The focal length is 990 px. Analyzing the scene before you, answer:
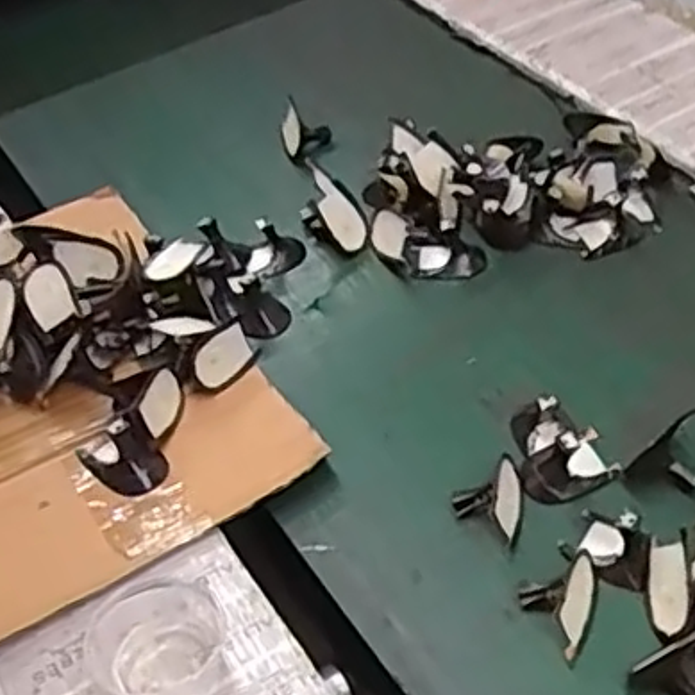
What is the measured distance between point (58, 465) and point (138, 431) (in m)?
0.076

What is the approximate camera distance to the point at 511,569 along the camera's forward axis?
713 millimetres

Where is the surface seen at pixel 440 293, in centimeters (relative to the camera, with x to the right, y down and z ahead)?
(8.8, -4.8, 93.4)

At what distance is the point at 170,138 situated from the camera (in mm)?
1298

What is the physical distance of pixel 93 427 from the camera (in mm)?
825

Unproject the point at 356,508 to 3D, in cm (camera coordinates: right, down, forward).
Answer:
(0.8, 12.8, 77.4)

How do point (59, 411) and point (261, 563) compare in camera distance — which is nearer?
point (261, 563)

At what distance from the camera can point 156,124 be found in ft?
4.241

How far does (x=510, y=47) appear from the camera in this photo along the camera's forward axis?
1202mm

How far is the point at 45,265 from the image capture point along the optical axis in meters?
0.882

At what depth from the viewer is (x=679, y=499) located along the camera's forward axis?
727mm

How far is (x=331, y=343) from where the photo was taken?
901mm

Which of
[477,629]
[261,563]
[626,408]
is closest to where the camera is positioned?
[477,629]

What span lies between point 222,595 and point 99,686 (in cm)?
10.2

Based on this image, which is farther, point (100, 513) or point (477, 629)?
point (100, 513)

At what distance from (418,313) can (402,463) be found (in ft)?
0.566

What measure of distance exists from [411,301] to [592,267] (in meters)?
0.174

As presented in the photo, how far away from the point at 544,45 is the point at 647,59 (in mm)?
123

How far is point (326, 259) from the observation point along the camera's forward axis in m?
0.973

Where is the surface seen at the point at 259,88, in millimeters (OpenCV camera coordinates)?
(-108, -323, 1281)

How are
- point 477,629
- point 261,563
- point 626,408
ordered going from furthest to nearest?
point 626,408
point 261,563
point 477,629

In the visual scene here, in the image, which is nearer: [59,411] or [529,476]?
[529,476]

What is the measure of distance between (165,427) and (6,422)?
5.49 inches
